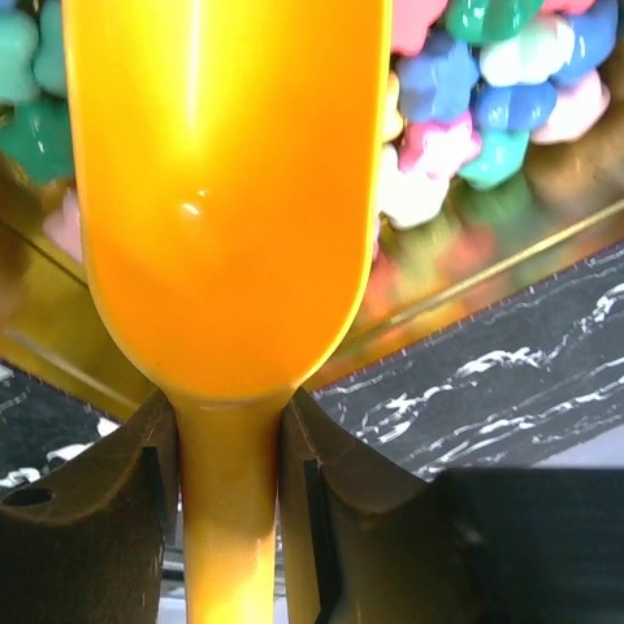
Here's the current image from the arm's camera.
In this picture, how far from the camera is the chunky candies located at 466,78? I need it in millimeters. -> about 141 millimeters
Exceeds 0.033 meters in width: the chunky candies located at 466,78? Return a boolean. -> false
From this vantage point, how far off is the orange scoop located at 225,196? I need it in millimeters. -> about 130 millimeters
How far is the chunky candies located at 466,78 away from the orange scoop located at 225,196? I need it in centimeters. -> about 6.9 centimeters
